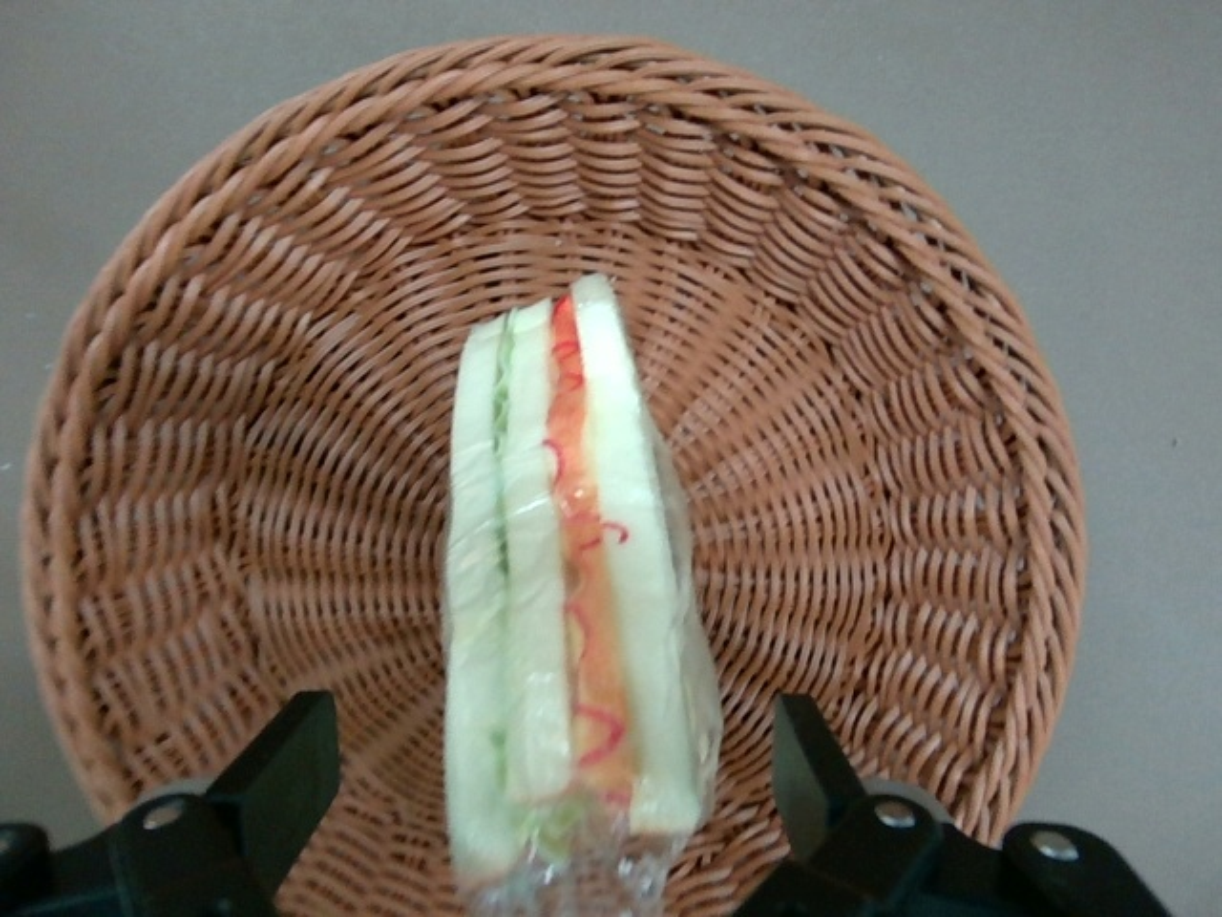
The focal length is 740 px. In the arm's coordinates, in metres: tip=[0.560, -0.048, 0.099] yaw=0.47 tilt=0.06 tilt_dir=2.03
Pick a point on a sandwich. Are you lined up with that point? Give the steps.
Sandwich: pixel (569, 614)
Going straight down, the gripper lands at: (561, 705)
Error right in the picture: about 0.003 m
Error up in the picture: about 0.024 m
Picture right, in the arm's axes = (cos(yaw), sin(yaw)) = (cos(0.47), sin(0.47)) = (0.892, 0.453)
Picture up, in the arm's axes = (-sin(yaw), cos(yaw)) = (-0.453, 0.892)
Move = error right * picture right + error up * picture up = 0.003 * (0.892, 0.453) + 0.024 * (-0.453, 0.892) = (-0.008, 0.023) m
Target = tip + move = (0.560, -0.048) + (-0.008, 0.023) = (0.552, -0.025) m
Length of the move = sqrt((-0.008)^2 + 0.023^2) = 0.024 m
Lined up (within 0.02 m)? 0.024 >= 0.02, so no
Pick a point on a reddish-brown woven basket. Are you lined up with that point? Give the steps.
Reddish-brown woven basket: pixel (879, 381)
Going straight down, the gripper lands at: (561, 705)
Error right in the picture: about 0.096 m
Error up in the picture: about 0.071 m
Picture right, in the arm's axes = (cos(yaw), sin(yaw)) = (cos(0.47), sin(0.47)) = (0.892, 0.453)
Picture up, in the arm's axes = (-sin(yaw), cos(yaw)) = (-0.453, 0.892)
Move = error right * picture right + error up * picture up = 0.096 * (0.892, 0.453) + 0.071 * (-0.453, 0.892) = (0.053, 0.107) m
Target = tip + move = (0.560, -0.048) + (0.053, 0.107) = (0.613, 0.059) m
Length of the move = sqrt(0.053^2 + 0.107^2) = 0.119 m
Lined up (within 0.02 m)? 0.119 >= 0.02, so no
